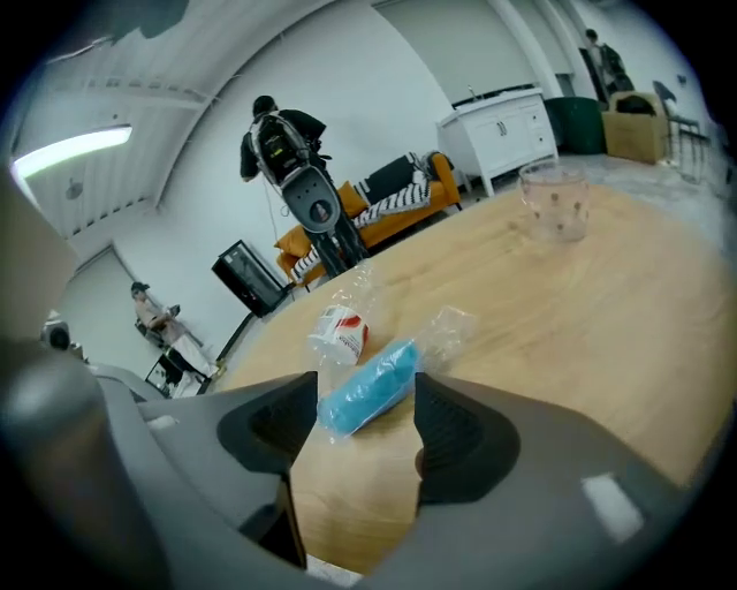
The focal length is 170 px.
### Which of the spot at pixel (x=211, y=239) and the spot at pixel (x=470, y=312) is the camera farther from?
spot at pixel (x=211, y=239)

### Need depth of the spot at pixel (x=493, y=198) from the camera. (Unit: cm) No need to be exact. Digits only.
31

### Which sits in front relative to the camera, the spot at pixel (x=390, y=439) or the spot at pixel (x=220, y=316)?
spot at pixel (x=390, y=439)

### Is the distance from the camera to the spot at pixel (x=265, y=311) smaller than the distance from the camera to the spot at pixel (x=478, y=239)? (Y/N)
N

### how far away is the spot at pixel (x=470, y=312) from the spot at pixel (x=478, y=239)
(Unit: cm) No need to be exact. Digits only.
15

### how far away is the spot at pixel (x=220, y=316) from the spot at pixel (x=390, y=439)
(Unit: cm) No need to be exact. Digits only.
333

